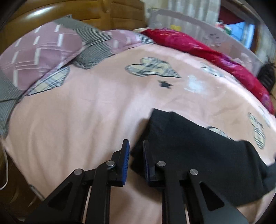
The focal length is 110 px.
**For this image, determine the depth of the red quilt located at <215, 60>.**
Roughly 604 mm.

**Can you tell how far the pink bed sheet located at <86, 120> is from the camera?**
Roughly 198 mm.

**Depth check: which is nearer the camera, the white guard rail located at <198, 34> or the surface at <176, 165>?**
The surface at <176, 165>.

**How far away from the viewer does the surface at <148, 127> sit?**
Roughly 175 mm.

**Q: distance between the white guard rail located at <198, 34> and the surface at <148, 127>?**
Roughly 1701 mm.

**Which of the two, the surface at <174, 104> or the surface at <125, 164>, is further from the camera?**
The surface at <174, 104>.

